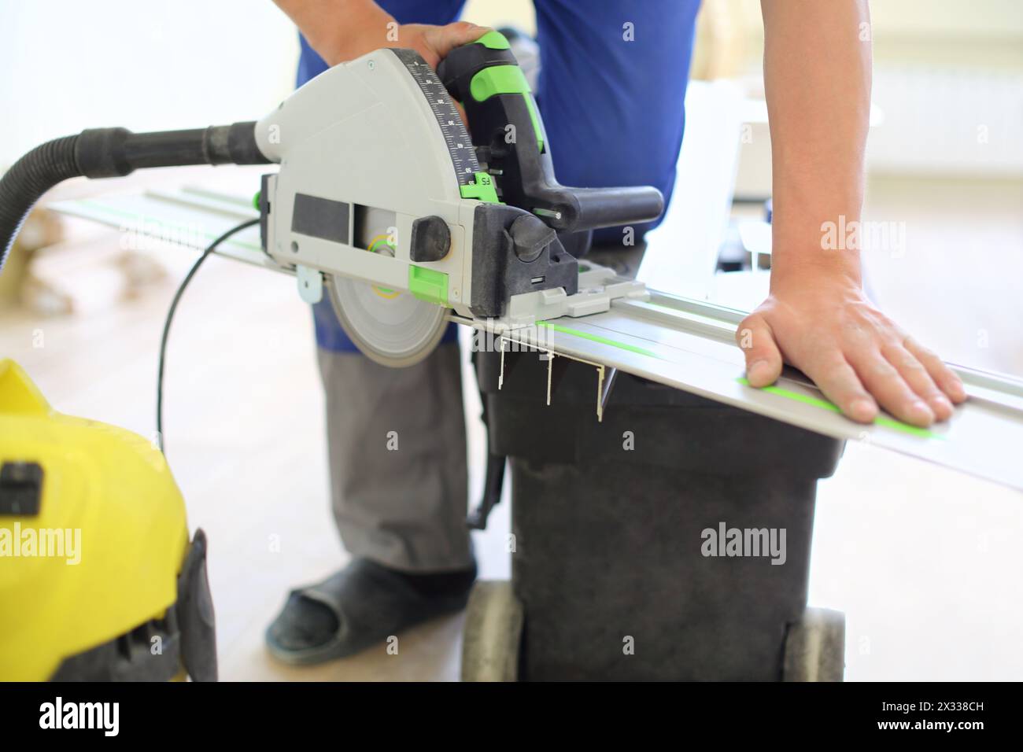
**Let's figure out how wide the saw motor housing is. Roughly is fine.**
Approx. 20 cm.

**Check the length of the saw motor housing. Roughly is fine.**
Approx. 32 cm.

**depth of the saw motor housing
Roughly is fine.**
Approx. 107 cm.

